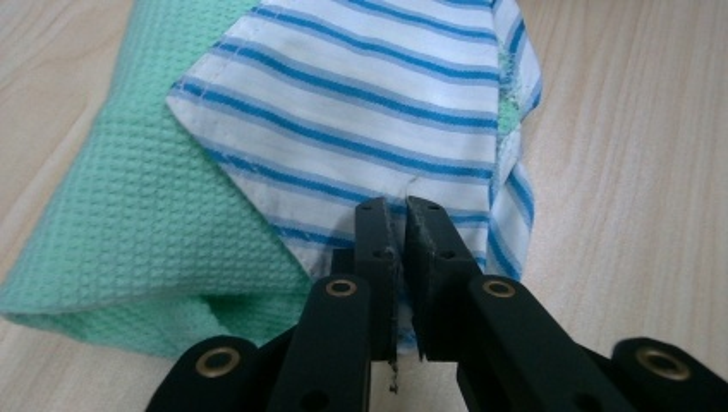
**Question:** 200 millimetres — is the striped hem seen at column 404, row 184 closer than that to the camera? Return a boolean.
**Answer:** true

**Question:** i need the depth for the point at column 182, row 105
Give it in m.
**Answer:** ~0.090 metres

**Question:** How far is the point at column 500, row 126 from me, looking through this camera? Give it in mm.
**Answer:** ~103 millimetres

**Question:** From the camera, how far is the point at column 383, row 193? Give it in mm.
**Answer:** ~98 millimetres

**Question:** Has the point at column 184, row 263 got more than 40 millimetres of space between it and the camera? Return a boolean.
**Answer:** true

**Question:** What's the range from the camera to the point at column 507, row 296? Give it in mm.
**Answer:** ~67 millimetres

